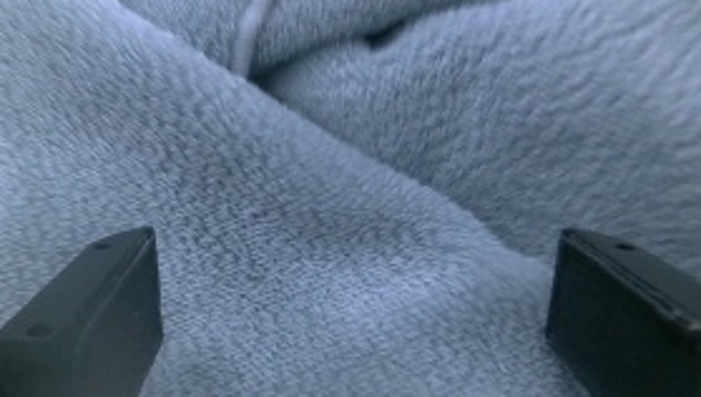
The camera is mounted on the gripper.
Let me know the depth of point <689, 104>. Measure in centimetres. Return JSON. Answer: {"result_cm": 12.4}
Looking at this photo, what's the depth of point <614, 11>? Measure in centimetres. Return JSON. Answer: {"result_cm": 13.7}
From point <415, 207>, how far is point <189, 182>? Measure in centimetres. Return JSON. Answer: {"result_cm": 6.5}
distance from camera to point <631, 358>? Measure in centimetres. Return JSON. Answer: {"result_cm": 8.7}
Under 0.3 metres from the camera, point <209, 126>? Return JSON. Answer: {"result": true}
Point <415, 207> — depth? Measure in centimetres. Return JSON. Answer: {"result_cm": 15.8}
